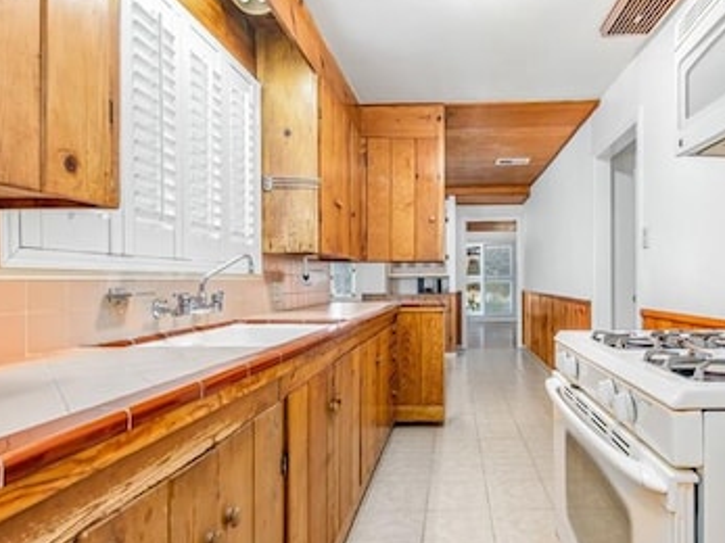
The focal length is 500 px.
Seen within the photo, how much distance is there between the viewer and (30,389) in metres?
0.93

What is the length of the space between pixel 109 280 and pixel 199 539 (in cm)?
99

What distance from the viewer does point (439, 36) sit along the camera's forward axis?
9.86 feet

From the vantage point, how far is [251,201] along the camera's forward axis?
2723mm

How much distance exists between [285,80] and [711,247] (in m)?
2.33

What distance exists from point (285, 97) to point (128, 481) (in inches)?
98.4

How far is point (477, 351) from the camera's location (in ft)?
23.3

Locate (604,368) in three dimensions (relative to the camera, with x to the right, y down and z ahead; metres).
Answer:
(0.53, 0.21, 1.01)

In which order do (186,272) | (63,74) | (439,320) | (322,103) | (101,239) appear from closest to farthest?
(63,74)
(101,239)
(186,272)
(322,103)
(439,320)

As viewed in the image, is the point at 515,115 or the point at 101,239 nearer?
the point at 101,239

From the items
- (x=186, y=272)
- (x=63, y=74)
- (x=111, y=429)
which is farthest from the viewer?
(x=186, y=272)

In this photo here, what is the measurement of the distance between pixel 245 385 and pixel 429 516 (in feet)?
4.97

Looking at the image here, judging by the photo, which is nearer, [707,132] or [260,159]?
[707,132]

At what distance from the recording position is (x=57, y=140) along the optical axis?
1.06 meters

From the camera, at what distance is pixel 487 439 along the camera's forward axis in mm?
3184

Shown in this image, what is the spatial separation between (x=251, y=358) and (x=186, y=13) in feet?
5.23

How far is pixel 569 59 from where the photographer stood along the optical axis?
3.12m

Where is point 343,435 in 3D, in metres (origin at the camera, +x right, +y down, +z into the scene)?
(-0.05, 0.65, 2.01)

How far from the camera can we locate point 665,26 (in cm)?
254

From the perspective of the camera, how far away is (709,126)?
125 centimetres

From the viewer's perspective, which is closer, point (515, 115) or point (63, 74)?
point (63, 74)

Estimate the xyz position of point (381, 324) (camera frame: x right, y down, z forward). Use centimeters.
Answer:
(15, 33, 307)

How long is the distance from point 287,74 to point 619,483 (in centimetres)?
266
